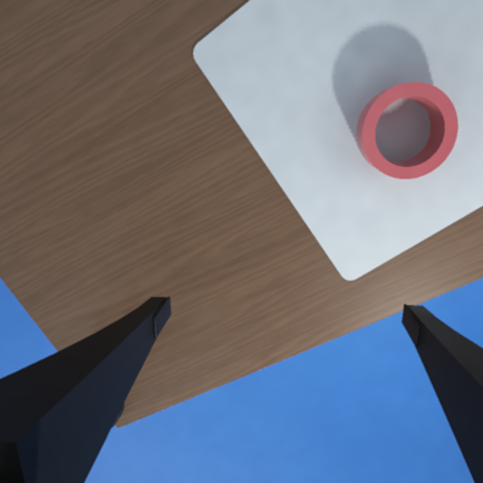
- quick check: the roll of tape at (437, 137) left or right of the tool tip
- Right
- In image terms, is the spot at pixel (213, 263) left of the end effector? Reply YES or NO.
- YES
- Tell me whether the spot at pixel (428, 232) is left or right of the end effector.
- Right
